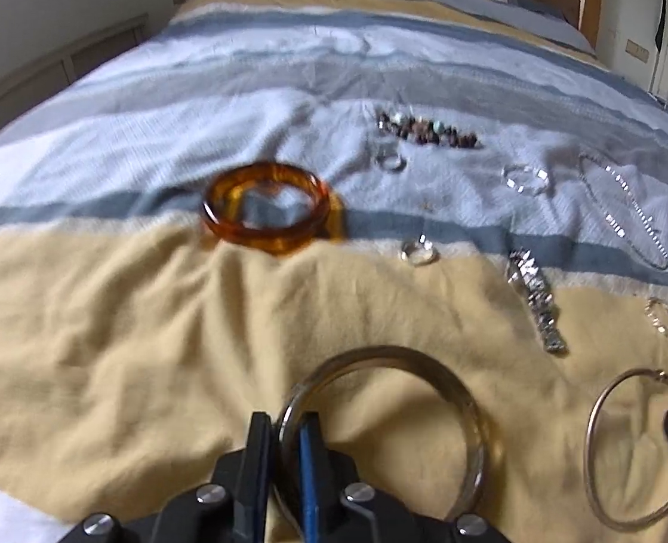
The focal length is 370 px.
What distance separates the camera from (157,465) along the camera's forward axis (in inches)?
4.28

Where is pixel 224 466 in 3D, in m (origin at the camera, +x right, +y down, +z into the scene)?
(-0.029, 0.052, 0.086)

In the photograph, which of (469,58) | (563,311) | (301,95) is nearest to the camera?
(563,311)

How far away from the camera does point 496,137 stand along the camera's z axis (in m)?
0.298

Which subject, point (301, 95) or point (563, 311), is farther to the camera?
point (301, 95)

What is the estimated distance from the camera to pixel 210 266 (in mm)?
174

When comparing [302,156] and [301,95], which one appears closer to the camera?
[302,156]

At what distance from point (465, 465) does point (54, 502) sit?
0.159 metres

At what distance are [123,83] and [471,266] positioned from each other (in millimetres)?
585

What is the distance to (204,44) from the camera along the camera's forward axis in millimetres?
665

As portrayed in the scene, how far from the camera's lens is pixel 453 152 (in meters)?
0.267

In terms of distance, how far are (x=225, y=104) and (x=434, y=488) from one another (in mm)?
363

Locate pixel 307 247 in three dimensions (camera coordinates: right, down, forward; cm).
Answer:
(-1.4, -1.3, 19.1)

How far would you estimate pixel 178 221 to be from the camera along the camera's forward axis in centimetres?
20.3

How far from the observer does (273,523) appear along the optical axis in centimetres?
9.4

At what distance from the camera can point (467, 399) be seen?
0.402 feet

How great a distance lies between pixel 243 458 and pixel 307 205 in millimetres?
158

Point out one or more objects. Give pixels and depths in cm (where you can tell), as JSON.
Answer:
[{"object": "chain necklace", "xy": [624, 211]}, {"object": "bead bracelet", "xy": [429, 130]}, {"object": "silver watch", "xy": [536, 298], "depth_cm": 17.5}, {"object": "wide metal-lined amber bangle", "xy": [464, 401]}]
